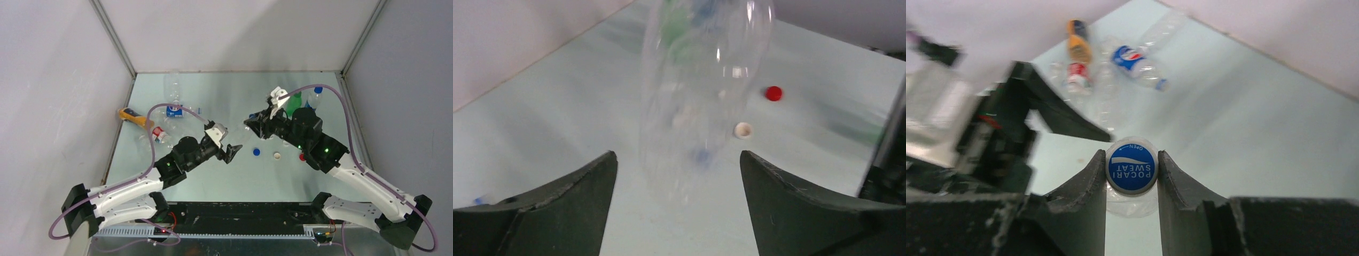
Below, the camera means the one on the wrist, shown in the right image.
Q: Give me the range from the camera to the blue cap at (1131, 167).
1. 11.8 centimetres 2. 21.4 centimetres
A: 1
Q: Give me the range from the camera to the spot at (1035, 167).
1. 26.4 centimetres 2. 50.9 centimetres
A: 2
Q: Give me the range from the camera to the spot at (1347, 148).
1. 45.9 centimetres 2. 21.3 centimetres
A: 1
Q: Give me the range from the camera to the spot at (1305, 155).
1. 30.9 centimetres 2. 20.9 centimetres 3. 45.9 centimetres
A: 3
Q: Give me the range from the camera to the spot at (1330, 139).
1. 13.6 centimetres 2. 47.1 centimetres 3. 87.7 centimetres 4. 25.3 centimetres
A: 2
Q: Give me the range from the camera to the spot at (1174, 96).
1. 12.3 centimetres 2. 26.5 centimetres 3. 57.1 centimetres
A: 3
